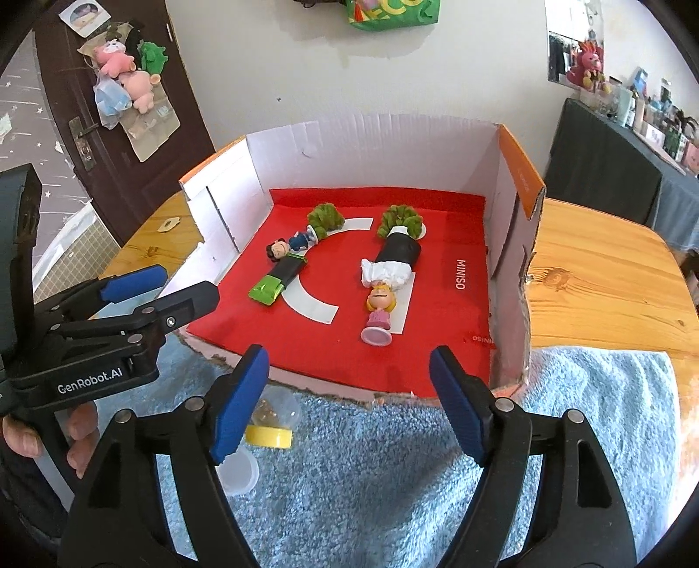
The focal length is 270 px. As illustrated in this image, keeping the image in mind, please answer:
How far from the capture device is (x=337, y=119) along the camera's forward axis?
0.24 metres

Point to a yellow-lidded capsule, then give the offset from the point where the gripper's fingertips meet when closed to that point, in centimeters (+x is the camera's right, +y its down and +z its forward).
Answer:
(273,421), offset (-4.7, 5.2, 1.7)

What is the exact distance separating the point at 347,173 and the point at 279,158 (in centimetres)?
8.3

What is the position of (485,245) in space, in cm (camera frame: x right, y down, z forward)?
(13.1, -3.1, 23.1)

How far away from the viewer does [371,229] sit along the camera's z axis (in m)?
0.28

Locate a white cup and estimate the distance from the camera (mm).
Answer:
[238, 473], 136 mm

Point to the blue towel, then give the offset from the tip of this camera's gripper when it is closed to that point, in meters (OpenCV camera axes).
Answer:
(393, 458), offset (0.026, 0.072, 0.006)

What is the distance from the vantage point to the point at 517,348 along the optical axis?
0.12m

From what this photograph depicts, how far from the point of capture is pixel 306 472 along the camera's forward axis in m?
0.14

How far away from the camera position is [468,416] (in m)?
0.07

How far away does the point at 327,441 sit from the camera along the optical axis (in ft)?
0.49

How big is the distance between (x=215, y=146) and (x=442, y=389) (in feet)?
5.70

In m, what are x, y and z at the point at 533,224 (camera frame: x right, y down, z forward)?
(0.102, -0.030, 0.120)

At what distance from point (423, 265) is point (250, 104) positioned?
1360mm

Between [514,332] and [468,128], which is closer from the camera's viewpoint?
[514,332]

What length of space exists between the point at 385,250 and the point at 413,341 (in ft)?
0.28

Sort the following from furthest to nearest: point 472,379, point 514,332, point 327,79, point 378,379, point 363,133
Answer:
point 327,79 → point 363,133 → point 378,379 → point 514,332 → point 472,379

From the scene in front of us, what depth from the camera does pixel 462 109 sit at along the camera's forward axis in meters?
0.89

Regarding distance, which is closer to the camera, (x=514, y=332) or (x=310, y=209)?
(x=514, y=332)

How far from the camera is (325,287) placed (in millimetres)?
233
